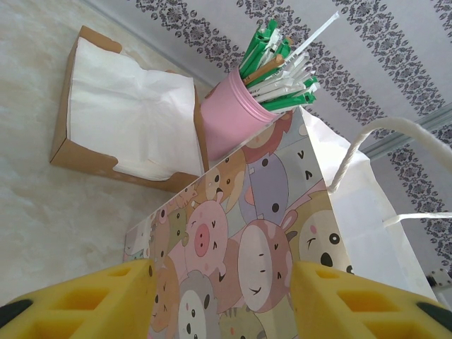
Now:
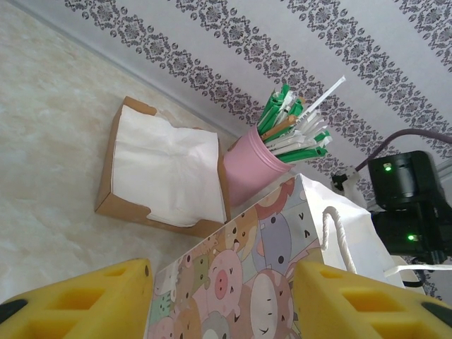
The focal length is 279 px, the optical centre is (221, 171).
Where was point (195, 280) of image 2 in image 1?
[171, 237]
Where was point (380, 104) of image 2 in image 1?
[366, 55]
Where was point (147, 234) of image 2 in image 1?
[114, 189]
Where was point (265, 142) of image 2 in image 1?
[248, 86]
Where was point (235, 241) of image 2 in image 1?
[218, 190]
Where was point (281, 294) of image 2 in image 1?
[276, 247]
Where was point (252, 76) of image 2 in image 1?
[232, 15]
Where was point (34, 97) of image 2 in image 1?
out of view
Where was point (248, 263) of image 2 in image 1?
[236, 214]
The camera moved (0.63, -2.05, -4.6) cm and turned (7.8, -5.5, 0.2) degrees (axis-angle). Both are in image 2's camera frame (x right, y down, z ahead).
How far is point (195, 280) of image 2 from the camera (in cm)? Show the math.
In image 1: (171, 237)
Lens distortion: small
Without the rotation = (171, 237) rotated by (-7.8, 5.5, -0.2) degrees = (197, 278)
Shift in x = 197 − 195 = 2 px, too small to triangulate
Depth by eye ≈ 30.2 cm
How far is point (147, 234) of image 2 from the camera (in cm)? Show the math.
In image 1: (114, 189)
Lens distortion: small
Without the rotation = (114, 189) rotated by (-7.8, 5.5, -0.2) degrees = (142, 227)
Shift in y = 227 − 234 = -7 px, too small to triangulate
Depth by eye ≈ 42.1 cm
